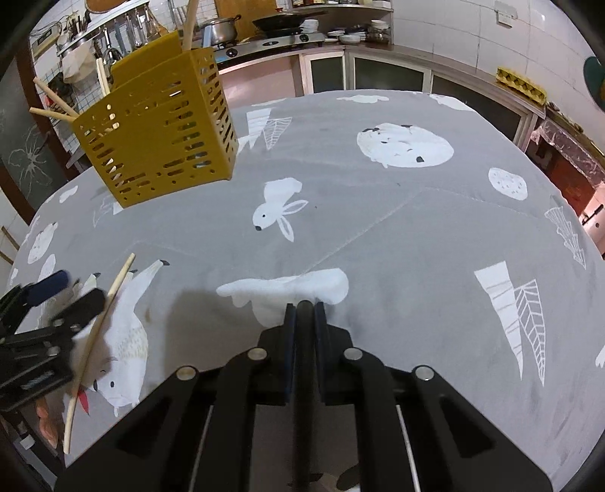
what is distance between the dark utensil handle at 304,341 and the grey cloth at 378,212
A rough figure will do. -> around 10 cm
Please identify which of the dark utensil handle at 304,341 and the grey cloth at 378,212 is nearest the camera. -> the dark utensil handle
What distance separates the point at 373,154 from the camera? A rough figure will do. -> around 21 cm
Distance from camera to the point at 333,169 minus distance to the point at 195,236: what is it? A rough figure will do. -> around 3 cm
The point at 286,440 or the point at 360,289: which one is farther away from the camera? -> the point at 360,289
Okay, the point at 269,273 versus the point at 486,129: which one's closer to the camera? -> the point at 269,273
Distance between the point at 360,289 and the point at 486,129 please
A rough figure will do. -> around 35 cm
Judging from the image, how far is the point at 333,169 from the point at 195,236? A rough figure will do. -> around 13 cm
